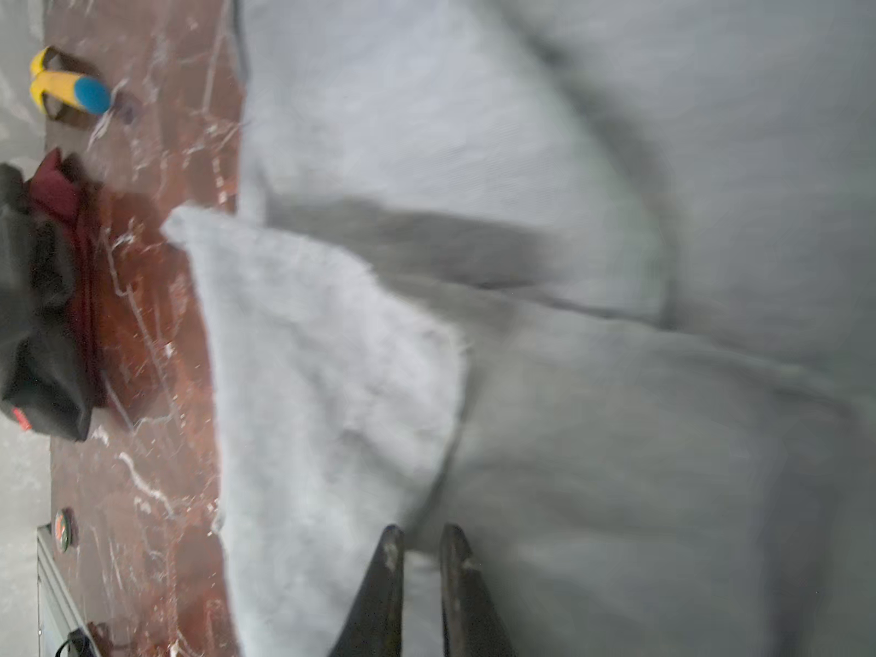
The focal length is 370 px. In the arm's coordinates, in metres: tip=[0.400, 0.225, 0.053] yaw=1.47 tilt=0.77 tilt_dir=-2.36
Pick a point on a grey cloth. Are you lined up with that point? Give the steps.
Grey cloth: pixel (651, 190)
Where the gripper would land if it went straight down: (413, 542)
Offset right in the image: about 0.049 m
Offset up in the image: about 0.080 m
Image right, in the arm's axes = (cos(yaw), sin(yaw)) = (cos(1.47), sin(1.47)) = (0.101, 0.995)
Image up, in the arm's axes = (-sin(yaw), cos(yaw)) = (-0.995, 0.101)
Move = offset right * image right + offset up * image up = 0.049 * (0.101, 0.995) + 0.080 * (-0.995, 0.101) = (-0.075, 0.057) m
Target = tip + move = (0.400, 0.225) + (-0.075, 0.057) = (0.325, 0.282) m
Distance to move = sqrt((-0.075)^2 + 0.057^2) = 0.094 m
Lined up (within 0.02 m)? 0.094 >= 0.02, so no
